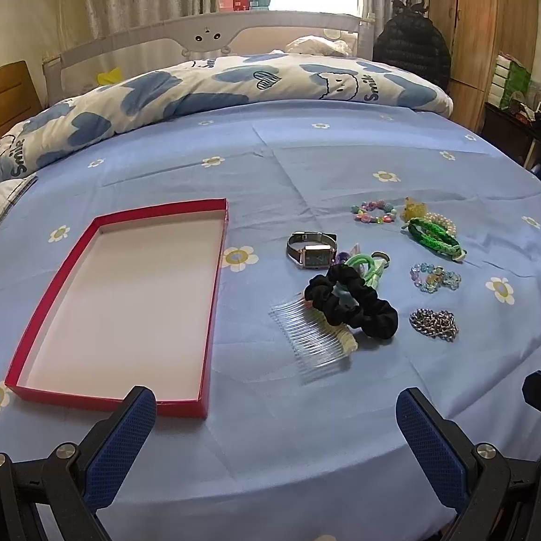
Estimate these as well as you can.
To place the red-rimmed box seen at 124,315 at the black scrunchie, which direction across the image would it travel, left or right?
right
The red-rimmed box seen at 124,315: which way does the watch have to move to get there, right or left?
left
